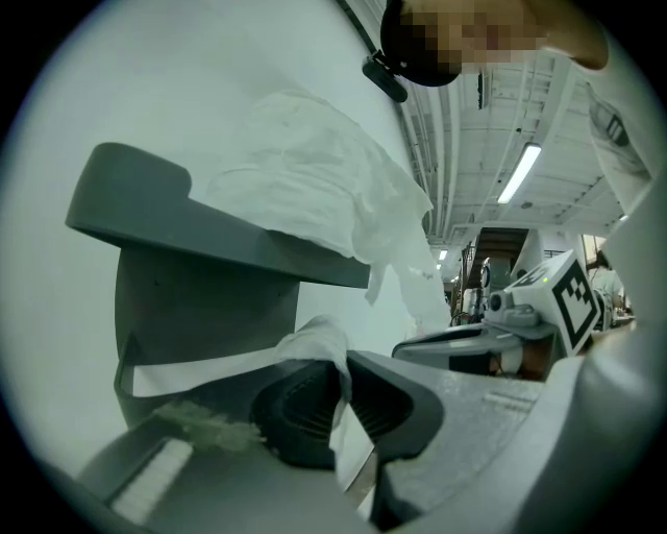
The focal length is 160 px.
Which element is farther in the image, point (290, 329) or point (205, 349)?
point (290, 329)

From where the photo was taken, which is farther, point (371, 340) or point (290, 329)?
point (371, 340)

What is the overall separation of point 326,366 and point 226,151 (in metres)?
0.187

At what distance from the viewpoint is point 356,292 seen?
1.082 feet

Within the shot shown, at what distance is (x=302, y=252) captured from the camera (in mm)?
66

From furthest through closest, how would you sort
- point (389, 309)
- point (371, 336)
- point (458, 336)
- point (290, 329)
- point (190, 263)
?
point (389, 309) > point (371, 336) > point (290, 329) > point (458, 336) > point (190, 263)

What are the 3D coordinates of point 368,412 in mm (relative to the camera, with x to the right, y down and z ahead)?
(20, 88, 75)

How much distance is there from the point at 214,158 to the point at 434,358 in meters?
0.244

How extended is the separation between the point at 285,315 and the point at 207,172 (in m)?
0.160

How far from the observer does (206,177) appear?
96mm

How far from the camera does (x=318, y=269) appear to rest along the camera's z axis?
0.076 metres

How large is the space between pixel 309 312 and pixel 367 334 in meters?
0.248

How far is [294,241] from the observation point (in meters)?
0.062

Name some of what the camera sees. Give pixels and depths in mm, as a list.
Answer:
- paper strip (318, 340): 98 mm

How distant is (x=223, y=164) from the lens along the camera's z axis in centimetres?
10.6

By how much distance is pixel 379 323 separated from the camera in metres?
0.483

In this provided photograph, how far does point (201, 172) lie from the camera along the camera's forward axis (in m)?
0.092

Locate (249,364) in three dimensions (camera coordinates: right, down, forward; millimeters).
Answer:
(-86, 96, 132)
